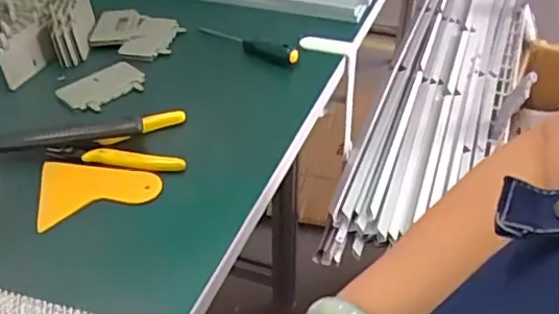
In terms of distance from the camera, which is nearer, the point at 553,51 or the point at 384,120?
the point at 384,120

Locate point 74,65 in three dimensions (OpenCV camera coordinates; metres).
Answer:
(-0.222, -0.099, 0.635)

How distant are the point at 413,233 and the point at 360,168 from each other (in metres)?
0.36

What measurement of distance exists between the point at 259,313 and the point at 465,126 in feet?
1.92

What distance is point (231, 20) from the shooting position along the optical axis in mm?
703

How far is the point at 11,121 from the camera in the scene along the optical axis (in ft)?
1.82

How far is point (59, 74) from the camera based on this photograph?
623 millimetres

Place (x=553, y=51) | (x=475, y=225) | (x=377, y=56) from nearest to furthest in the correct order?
(x=475, y=225)
(x=553, y=51)
(x=377, y=56)

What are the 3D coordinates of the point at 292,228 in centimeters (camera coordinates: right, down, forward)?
(3.2, 17.7, 143.4)

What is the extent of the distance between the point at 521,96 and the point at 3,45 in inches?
24.51

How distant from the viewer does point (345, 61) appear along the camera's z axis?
0.64 m

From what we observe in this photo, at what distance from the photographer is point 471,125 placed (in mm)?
822

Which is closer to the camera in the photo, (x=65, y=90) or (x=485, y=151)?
(x=65, y=90)

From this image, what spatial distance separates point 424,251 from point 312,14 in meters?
0.42

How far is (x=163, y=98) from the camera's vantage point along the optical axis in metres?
0.61

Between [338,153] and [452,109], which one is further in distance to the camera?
[338,153]

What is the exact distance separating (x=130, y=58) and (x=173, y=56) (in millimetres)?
46

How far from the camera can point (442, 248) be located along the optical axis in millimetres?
346

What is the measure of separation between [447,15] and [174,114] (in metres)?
0.63

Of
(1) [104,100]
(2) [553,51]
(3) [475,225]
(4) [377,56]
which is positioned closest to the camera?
(3) [475,225]

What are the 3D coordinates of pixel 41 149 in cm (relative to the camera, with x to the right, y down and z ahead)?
(-21.2, -0.6, 51.4)

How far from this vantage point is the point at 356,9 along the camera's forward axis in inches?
26.98

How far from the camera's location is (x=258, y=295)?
3.785 ft
